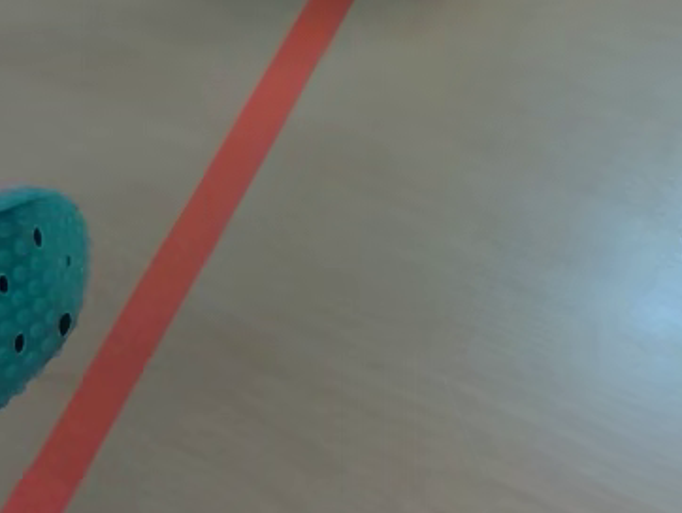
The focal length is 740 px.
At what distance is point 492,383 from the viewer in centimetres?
26.2

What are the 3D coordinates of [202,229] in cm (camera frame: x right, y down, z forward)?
(-5.4, -1.2, 30.9)

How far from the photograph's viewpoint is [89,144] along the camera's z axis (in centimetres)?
33.5

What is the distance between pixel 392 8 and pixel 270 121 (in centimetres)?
7.6

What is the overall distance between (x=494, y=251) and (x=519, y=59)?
8.8 centimetres

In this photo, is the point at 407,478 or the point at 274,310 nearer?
the point at 407,478

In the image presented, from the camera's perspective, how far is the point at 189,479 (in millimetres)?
275

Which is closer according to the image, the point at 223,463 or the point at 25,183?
the point at 223,463

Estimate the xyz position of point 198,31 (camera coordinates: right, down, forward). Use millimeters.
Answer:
(-64, -104, 345)

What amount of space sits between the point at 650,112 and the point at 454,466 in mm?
159

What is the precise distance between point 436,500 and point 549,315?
75 mm

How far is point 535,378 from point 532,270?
4.0 centimetres

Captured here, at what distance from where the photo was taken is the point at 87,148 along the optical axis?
0.335 m

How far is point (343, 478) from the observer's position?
0.263 m

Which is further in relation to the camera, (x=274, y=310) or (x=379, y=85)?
(x=379, y=85)

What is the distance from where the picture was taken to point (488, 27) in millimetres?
313

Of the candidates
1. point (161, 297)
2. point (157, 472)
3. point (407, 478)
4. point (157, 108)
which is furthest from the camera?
point (157, 108)

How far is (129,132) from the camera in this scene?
333 millimetres

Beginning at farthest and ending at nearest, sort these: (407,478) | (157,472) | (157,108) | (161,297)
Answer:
(157,108) → (161,297) → (157,472) → (407,478)

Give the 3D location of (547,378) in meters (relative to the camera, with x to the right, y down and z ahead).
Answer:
(0.073, 0.043, 0.258)

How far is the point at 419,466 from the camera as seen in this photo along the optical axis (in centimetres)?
25.8

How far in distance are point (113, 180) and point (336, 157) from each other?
0.095 m

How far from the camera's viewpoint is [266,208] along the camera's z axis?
1.003 ft
